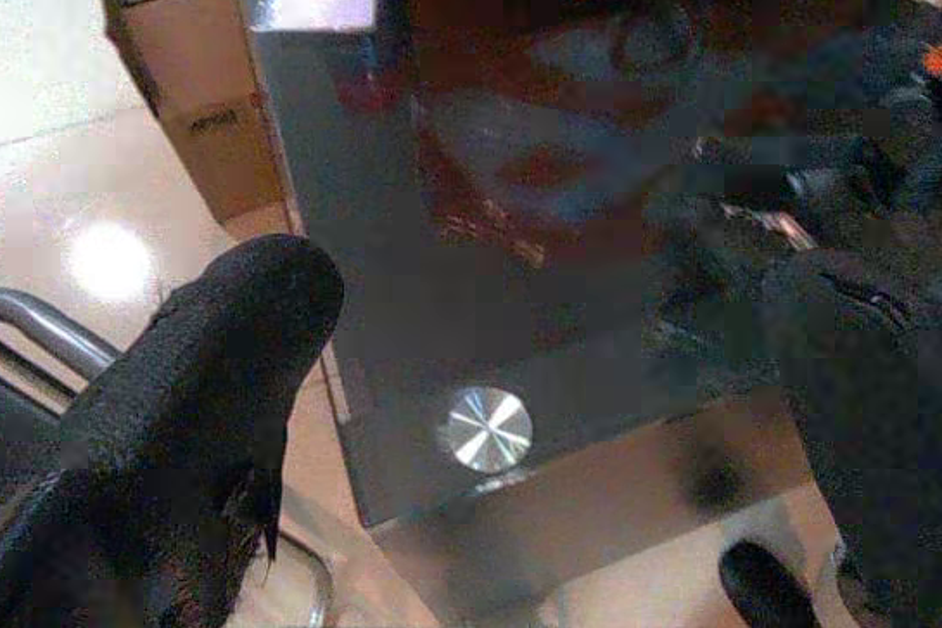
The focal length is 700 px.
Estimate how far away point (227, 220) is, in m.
1.023
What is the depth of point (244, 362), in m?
0.076
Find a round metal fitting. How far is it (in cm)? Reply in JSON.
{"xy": [486, 428], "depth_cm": 24.5}
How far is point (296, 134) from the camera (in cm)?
31.9
